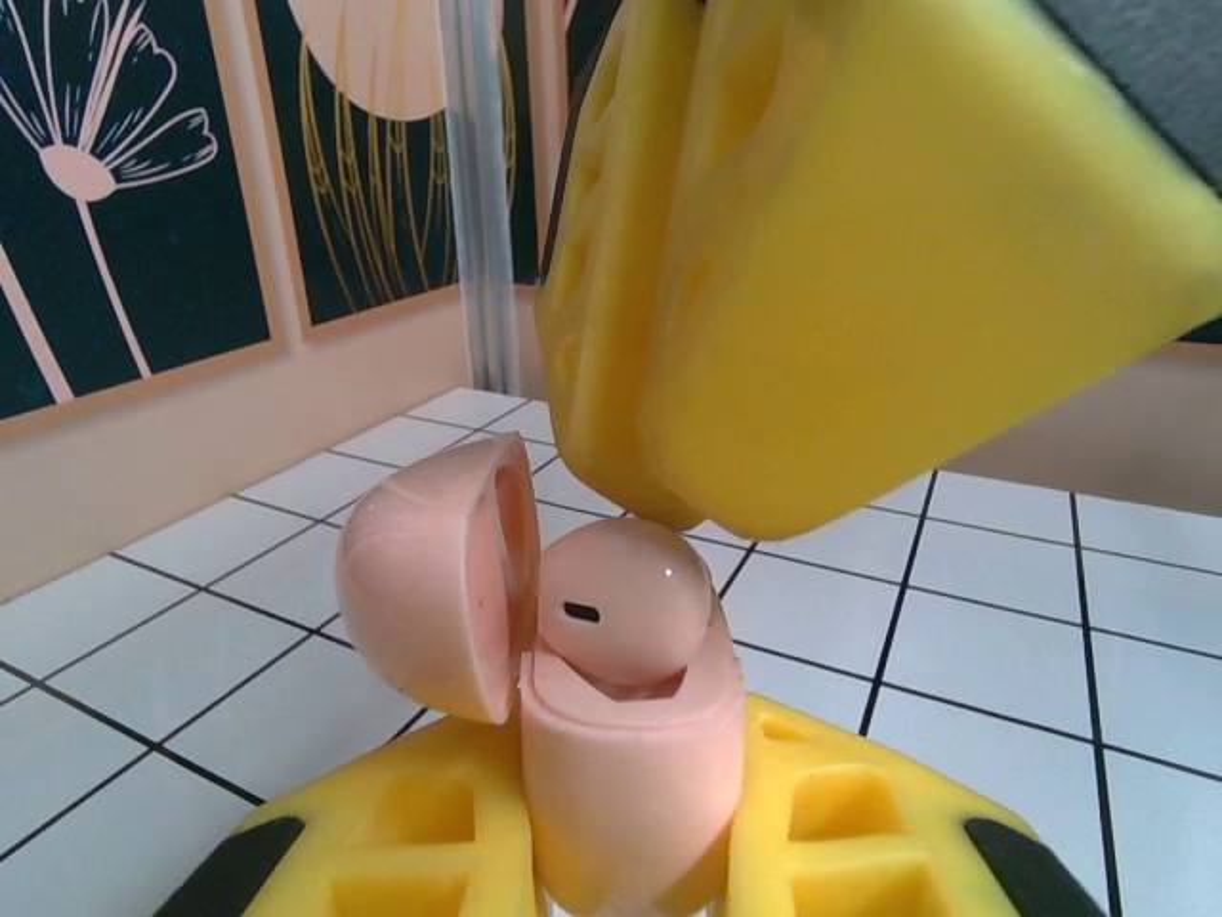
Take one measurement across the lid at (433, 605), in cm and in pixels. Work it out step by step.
Actual size ≈ 2.4 cm
Opposite edges: (427, 705), (444, 450)
Size in the image = sqrt((444 - 427)^2 + (705 - 450)^2) = 256 px
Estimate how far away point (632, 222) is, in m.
0.07
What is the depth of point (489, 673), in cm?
6.5
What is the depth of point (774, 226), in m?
0.05
